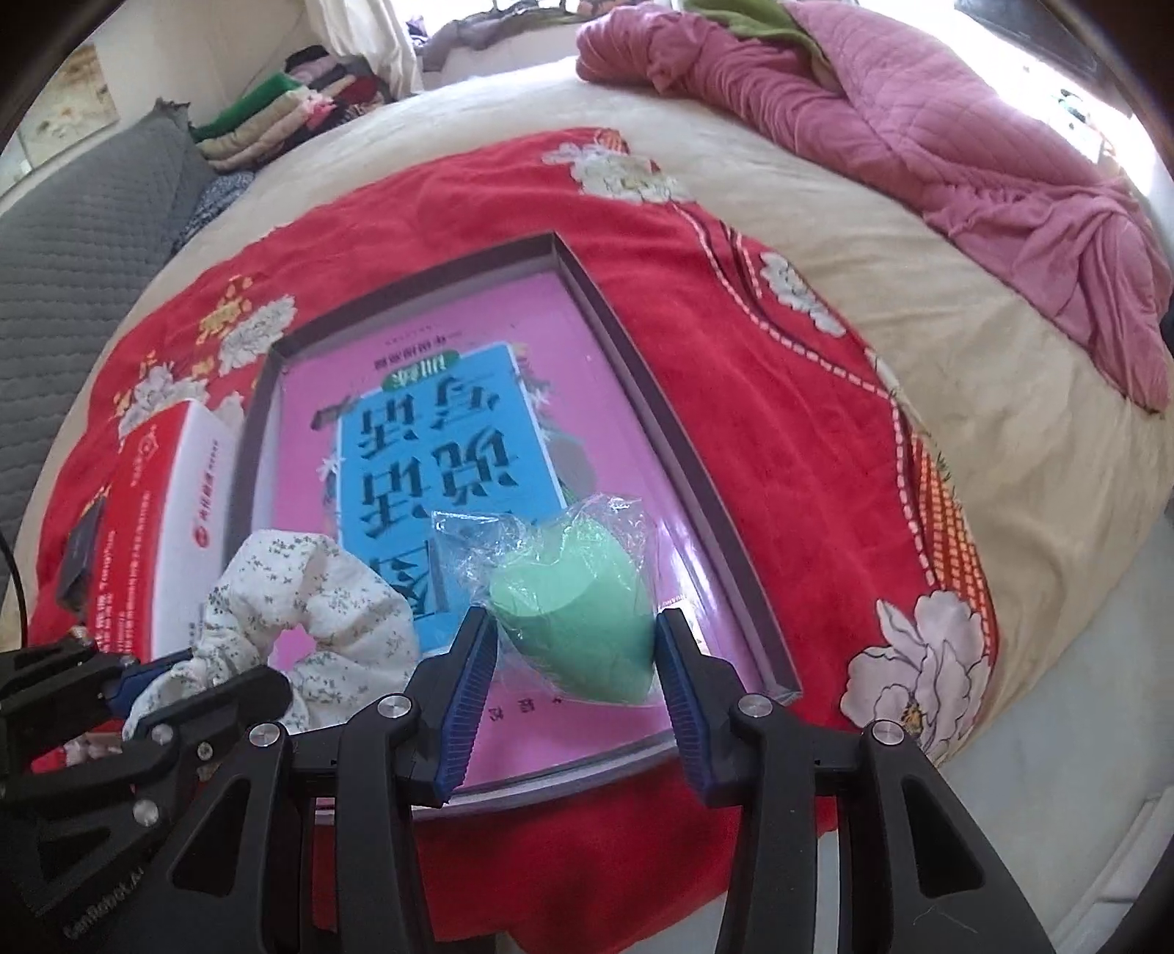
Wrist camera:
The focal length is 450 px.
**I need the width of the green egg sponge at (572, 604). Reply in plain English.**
That'd be about 37 millimetres.

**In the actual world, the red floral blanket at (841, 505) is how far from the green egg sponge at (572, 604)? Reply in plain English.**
Straight line: 143 millimetres.

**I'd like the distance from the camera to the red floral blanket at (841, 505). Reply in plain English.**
Roughly 181 millimetres.

